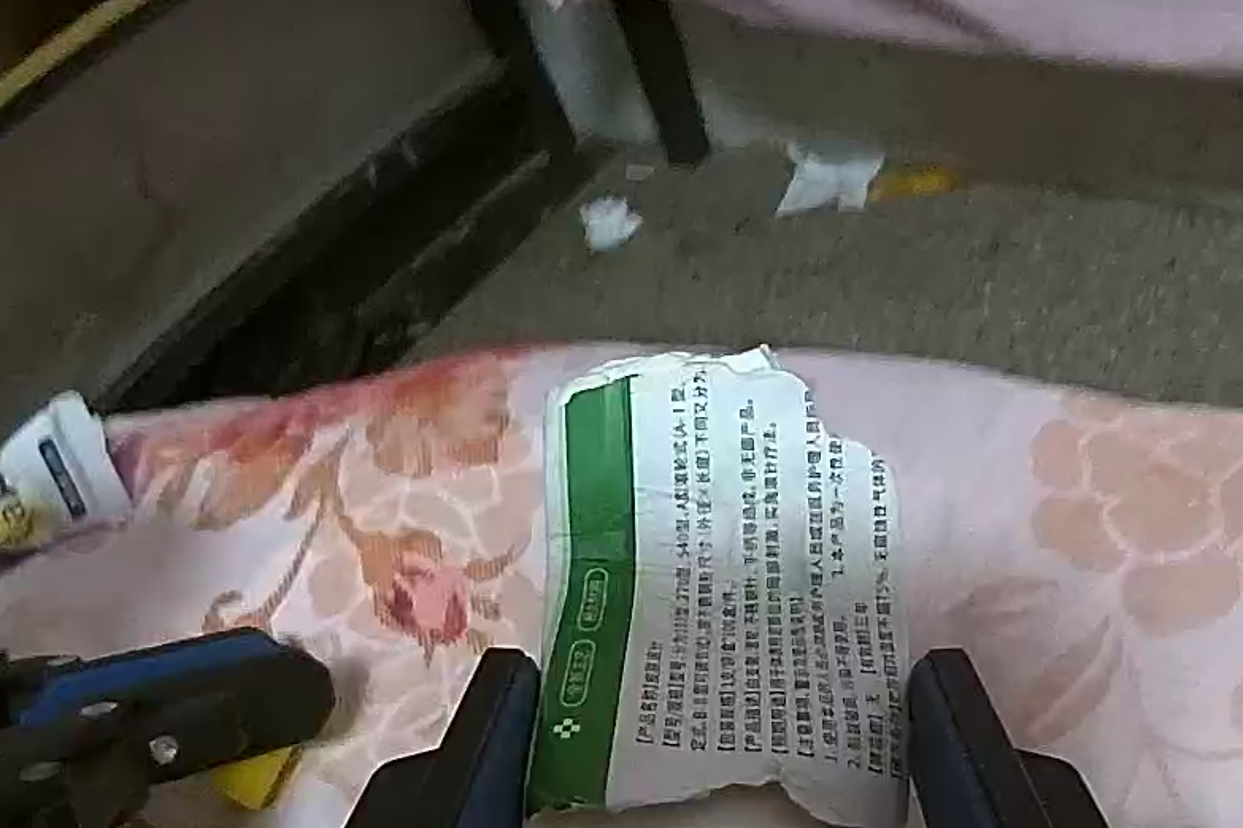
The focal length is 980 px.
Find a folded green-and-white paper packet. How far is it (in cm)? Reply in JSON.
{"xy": [723, 570], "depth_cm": 12.8}
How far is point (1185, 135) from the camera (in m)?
0.897
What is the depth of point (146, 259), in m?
1.066
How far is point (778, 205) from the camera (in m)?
1.173
